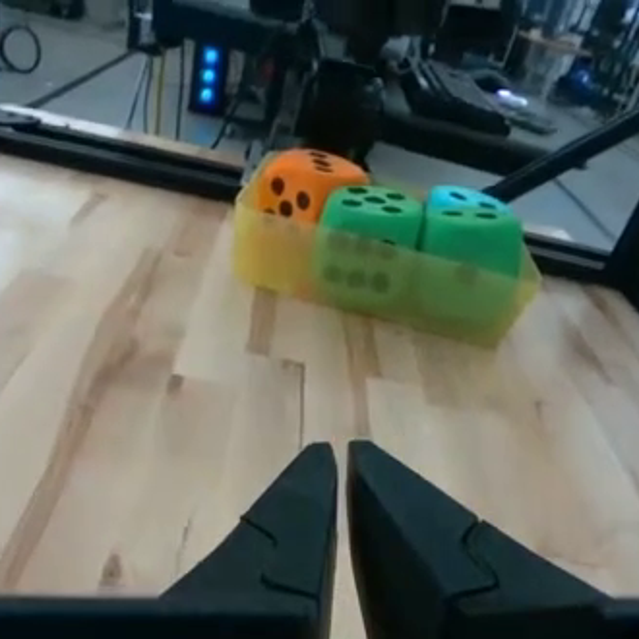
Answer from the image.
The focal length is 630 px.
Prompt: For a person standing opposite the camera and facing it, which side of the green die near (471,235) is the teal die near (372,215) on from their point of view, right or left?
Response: right

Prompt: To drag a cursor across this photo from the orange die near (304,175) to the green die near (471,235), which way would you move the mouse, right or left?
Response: right

